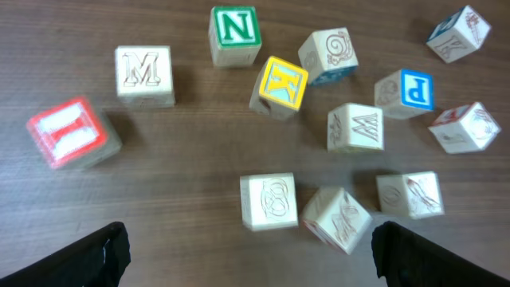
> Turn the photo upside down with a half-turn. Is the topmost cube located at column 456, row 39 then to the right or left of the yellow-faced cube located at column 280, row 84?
left
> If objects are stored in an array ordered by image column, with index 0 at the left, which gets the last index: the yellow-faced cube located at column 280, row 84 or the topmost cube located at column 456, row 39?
the topmost cube
